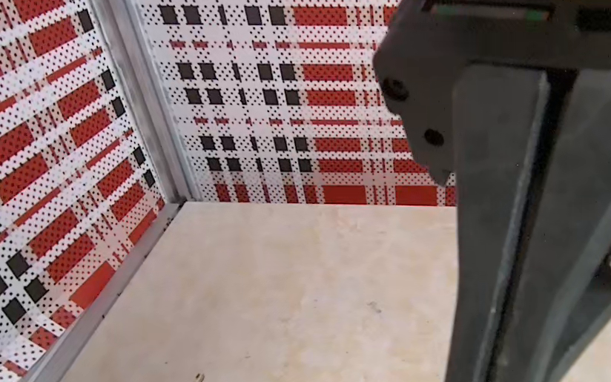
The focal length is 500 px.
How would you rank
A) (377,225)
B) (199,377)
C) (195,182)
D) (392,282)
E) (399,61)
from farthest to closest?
1. (195,182)
2. (377,225)
3. (392,282)
4. (199,377)
5. (399,61)

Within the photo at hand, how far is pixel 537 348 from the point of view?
0.082m

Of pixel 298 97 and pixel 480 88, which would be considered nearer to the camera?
pixel 480 88

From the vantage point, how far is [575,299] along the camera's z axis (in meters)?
0.086

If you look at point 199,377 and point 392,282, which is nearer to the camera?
point 199,377

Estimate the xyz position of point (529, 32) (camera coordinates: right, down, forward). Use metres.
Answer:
(0.049, -0.033, 0.106)

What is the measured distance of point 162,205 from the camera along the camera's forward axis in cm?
84.1

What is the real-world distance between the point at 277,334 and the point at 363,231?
7.61 inches

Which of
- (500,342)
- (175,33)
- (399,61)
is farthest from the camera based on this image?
(175,33)

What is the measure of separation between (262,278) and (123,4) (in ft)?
1.193

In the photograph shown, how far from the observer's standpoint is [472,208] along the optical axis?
0.312 ft

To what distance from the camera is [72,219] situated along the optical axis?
0.692 meters

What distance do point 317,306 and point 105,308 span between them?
26.2 centimetres

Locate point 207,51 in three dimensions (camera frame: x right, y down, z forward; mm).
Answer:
(-118, -168, 756)

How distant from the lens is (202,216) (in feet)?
2.543

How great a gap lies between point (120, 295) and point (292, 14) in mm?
386

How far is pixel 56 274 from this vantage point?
670mm

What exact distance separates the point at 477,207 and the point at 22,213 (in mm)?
627

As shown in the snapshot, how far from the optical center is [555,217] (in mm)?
86

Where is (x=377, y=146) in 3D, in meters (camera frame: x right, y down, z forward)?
(0.112, -0.061, 0.760)

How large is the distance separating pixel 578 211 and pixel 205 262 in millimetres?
633

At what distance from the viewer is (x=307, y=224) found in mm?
723

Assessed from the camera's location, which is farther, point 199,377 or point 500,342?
point 199,377
